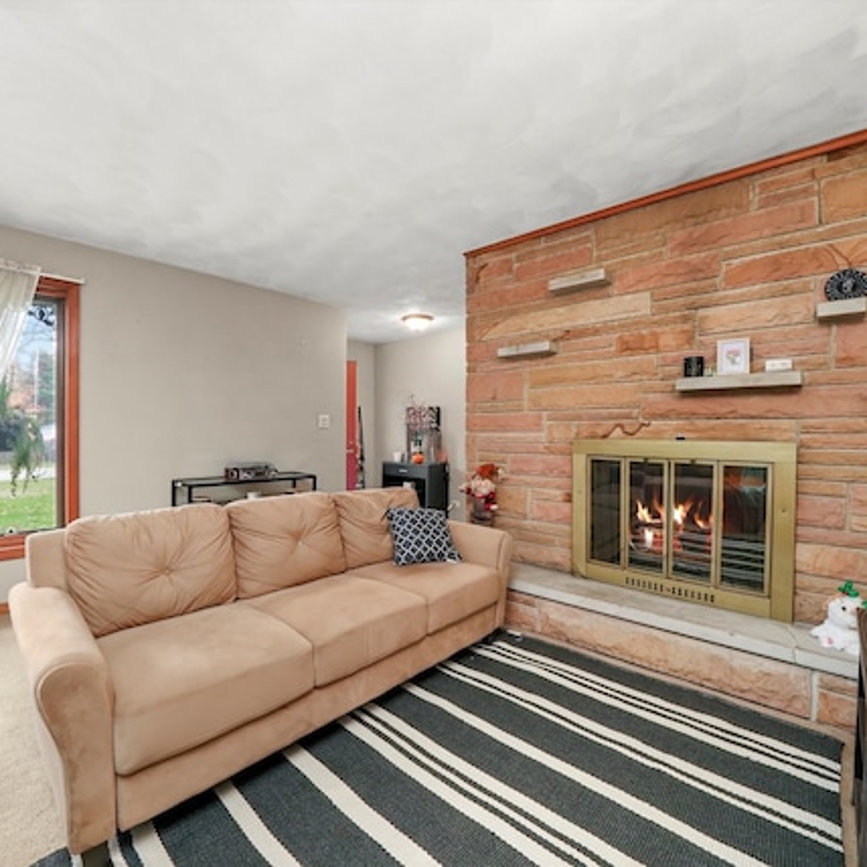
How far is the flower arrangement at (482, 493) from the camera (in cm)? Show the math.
Endpoints: (481, 463), (478, 518)
Real span ~ 39.4 cm
Apparent span = sqrt((481 - 478)**2 + (518 - 463)**2) = 55 px
Focal length ~ 490 px
Depth = focal length * real span / apparent span = 490 * 39.4 / 55 = 351.0 cm
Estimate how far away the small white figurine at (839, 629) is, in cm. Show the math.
Endpoints: (836, 595), (836, 650)
Real span ~ 23.5 cm
Apparent span = 650 - 595 = 55 px
Depth = focal length * real span / apparent span = 490 * 23.5 / 55 = 209.4 cm
